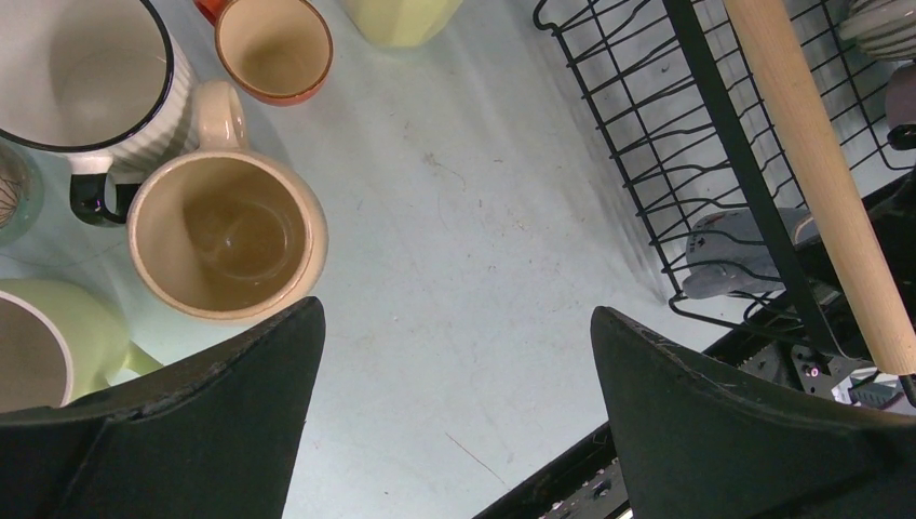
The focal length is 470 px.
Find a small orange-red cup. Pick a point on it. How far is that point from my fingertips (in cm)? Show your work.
Where the fingertips would meet: pixel (455, 317), depth ≈ 14.9 cm
Small orange-red cup: pixel (274, 43), depth ≈ 30.3 cm
Ahead = object depth - fingertip depth = 30.3 - 14.9 = 15.4 cm
Right of the fingertips ≈ -12.1 cm
Down from the fingertips ≈ -16.1 cm
Total distance = sqrt(ahead^2 + right^2 + down^2) = sqrt(15.4^2 + (-12.1)^2 + (-16.1)^2) = 25.4 cm
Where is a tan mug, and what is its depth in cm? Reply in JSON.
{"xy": [227, 227], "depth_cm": 30.6}
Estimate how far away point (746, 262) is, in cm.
32.1
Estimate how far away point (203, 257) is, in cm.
30.0
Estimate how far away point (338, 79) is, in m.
0.333
